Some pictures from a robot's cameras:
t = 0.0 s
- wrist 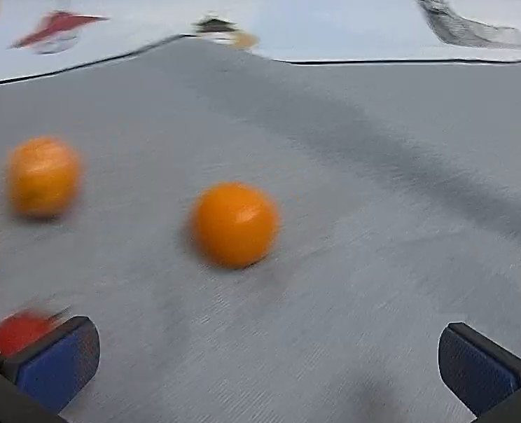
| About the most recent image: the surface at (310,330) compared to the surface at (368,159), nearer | the surface at (310,330) |
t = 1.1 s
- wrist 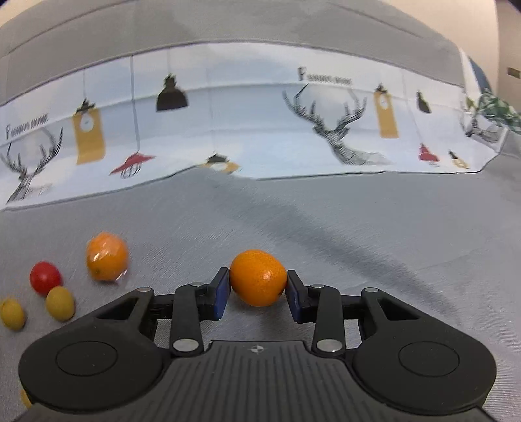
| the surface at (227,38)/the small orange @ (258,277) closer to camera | the small orange @ (258,277) |
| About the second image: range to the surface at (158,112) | 36.5 centimeters |
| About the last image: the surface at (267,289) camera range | 12.1 centimeters |
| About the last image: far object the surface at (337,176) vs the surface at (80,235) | the surface at (337,176) |
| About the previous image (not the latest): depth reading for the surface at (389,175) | 26.7 centimeters |
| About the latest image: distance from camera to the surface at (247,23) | 34.0 centimeters |
